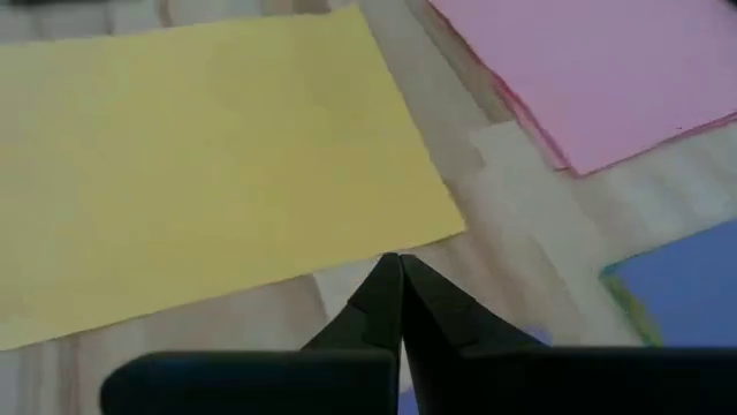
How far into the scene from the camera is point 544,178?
10.17 inches

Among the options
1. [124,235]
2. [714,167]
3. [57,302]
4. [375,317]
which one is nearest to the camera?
[375,317]

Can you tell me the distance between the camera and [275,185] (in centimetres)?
24.1

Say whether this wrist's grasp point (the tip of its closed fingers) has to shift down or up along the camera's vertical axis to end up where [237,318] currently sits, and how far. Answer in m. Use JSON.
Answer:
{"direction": "down", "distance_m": 0.038}

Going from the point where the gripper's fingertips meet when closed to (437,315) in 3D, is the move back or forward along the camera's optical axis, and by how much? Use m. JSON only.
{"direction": "back", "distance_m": 0.039}

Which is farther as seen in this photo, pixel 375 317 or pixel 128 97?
pixel 128 97

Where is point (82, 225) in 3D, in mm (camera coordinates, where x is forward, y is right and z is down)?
(218, -166, 9)

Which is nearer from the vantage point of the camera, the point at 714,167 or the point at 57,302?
the point at 57,302

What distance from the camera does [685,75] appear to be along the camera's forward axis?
0.323 meters

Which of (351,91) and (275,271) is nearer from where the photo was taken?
(275,271)

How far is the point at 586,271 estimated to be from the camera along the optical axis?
224mm

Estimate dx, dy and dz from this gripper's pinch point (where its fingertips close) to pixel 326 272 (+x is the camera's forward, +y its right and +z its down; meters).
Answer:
(0.104, -0.033, 0.017)

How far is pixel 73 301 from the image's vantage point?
0.642 feet

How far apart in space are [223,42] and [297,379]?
33.6 centimetres

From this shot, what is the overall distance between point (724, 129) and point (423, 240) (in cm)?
26.8

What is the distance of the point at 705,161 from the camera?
27.5 cm

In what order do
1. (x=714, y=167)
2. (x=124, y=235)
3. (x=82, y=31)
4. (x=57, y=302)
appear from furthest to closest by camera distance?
(x=82, y=31) → (x=714, y=167) → (x=124, y=235) → (x=57, y=302)

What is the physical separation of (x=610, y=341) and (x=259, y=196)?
21.9cm

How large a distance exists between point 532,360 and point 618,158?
289mm

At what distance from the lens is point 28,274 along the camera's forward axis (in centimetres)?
20.1

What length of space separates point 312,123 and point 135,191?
0.123 m

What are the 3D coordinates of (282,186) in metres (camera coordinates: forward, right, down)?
(0.241, -0.053, -0.015)

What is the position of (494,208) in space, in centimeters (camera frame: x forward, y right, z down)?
(24.3, 8.3, -0.1)

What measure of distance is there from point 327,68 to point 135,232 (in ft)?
0.604

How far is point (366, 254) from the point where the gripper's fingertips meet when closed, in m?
0.112

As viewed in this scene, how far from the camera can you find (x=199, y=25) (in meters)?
0.321

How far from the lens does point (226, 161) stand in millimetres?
248
